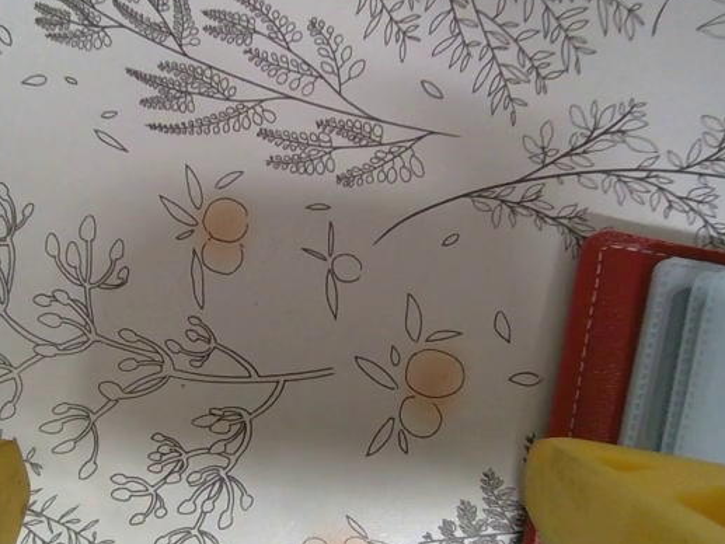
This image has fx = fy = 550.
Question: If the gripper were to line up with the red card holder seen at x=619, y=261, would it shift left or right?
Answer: That's right.

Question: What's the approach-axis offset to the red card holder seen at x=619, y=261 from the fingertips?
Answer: The red card holder seen at x=619, y=261 is 0.035 m ahead.

